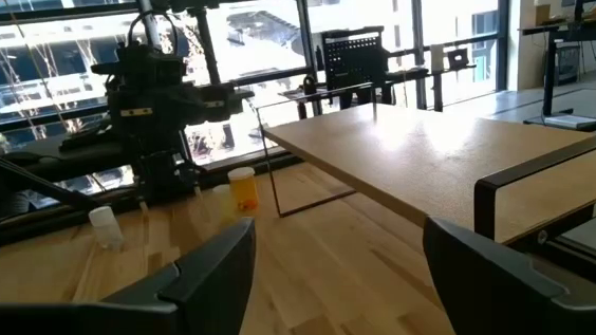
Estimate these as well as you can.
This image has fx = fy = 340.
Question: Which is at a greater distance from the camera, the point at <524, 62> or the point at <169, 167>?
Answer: The point at <524, 62>.

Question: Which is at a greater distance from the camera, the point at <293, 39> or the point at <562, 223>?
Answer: The point at <293, 39>.

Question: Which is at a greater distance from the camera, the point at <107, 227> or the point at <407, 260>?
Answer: The point at <107, 227>.

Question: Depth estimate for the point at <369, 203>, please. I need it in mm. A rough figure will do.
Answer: About 553 millimetres.

